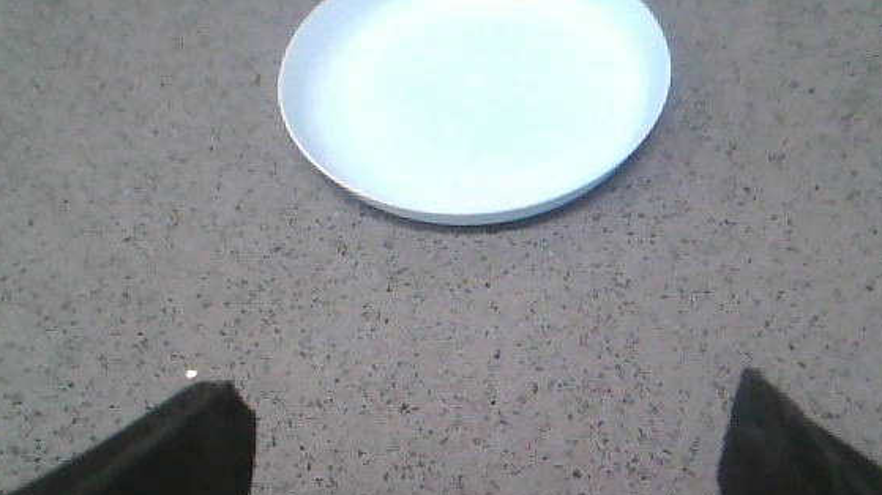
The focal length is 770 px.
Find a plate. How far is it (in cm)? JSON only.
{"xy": [467, 84], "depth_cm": 38.7}
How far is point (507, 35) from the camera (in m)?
0.405
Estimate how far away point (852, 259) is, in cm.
31.7
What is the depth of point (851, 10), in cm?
40.2
